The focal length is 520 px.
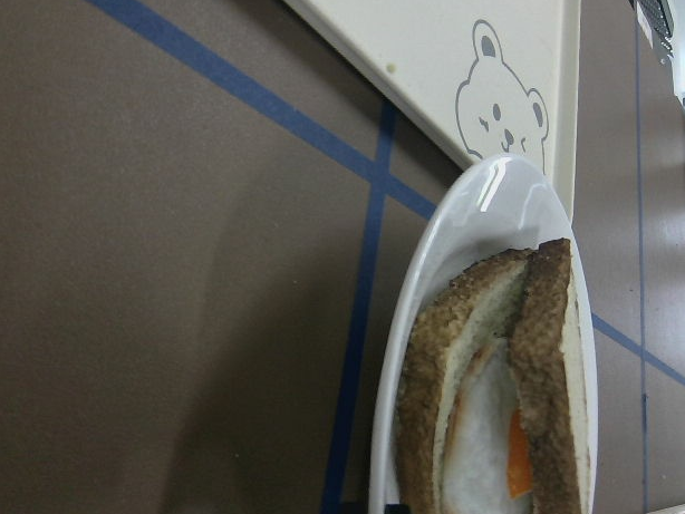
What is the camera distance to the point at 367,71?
219 millimetres

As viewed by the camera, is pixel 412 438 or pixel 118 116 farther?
pixel 412 438

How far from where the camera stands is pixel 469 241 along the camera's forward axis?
20.6 centimetres

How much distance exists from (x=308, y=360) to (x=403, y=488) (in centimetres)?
5.3

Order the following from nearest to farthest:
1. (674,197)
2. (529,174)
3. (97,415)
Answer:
(97,415)
(529,174)
(674,197)

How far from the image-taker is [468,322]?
0.174 meters

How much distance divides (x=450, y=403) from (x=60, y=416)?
11.4 cm

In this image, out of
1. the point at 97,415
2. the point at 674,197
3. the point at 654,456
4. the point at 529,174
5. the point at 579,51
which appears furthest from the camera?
the point at 674,197

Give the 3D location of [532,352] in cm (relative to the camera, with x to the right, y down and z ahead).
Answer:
(6.2, 3.1, 16.9)

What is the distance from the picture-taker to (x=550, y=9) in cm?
39.7

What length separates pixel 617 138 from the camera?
1.638 feet

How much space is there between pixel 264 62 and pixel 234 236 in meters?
0.066

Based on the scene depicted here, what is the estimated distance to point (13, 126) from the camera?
12.5 cm

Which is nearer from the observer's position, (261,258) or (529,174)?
(261,258)

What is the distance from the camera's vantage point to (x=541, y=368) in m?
0.167

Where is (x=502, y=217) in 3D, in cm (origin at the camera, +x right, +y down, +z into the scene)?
(6.8, -1.7, 22.0)

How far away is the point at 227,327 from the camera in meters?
0.164

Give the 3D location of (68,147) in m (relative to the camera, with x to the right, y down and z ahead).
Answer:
(-0.071, -0.029, 0.134)

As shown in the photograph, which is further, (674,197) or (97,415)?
(674,197)

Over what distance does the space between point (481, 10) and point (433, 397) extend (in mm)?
249

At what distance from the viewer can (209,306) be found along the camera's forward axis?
0.526ft

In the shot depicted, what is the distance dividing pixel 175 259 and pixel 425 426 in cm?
9.4
